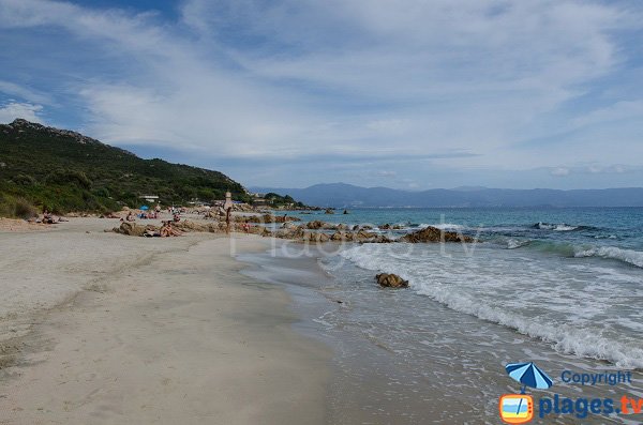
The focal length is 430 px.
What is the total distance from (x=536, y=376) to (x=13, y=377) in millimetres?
4912

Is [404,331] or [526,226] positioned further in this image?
[526,226]

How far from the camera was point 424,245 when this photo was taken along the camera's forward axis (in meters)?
25.1

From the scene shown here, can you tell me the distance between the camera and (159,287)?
925 cm

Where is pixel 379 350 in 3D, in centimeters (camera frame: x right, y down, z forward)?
(86, 203, 628)

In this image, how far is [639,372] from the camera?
546 centimetres

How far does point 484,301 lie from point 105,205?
1555 inches

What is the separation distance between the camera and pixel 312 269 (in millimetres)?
15547

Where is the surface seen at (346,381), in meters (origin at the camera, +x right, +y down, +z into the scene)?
(0.29, 1.98, 5.01)

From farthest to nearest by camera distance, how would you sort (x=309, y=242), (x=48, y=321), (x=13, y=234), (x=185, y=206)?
(x=185, y=206) > (x=309, y=242) > (x=13, y=234) > (x=48, y=321)

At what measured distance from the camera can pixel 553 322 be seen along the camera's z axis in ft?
25.1

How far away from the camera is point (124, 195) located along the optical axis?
54844mm

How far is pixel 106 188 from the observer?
5469 centimetres

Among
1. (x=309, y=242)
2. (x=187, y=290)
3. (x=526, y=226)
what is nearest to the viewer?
(x=187, y=290)

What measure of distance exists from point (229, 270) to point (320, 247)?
1119 centimetres

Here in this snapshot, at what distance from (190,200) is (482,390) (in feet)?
246

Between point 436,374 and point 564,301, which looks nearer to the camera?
point 436,374

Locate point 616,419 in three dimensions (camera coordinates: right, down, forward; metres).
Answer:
(2.91, 2.04, 4.22)

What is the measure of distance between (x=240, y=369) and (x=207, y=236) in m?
20.3

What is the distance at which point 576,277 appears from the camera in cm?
1266

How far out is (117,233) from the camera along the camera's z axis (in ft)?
67.4

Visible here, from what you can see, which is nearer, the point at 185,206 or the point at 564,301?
the point at 564,301

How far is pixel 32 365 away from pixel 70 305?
269 cm
